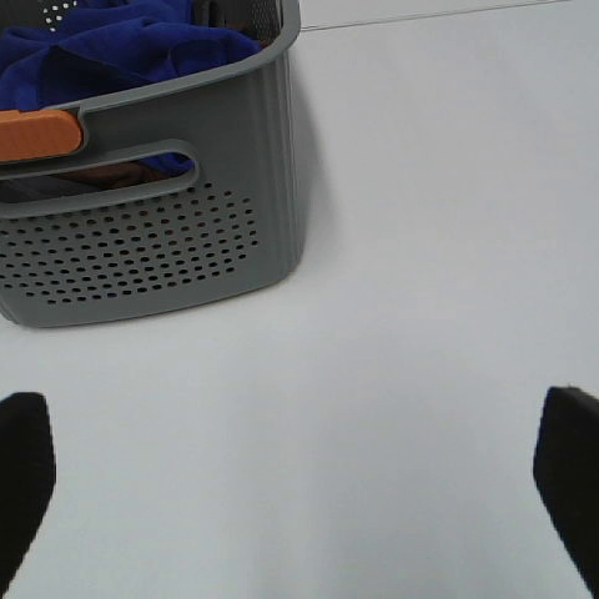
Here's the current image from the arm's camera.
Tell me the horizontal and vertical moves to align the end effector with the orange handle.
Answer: Left: 0.137 m and up: 0.027 m.
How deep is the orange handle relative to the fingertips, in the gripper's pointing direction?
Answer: 0.203 m.
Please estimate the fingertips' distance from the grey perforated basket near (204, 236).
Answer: 0.283 m.
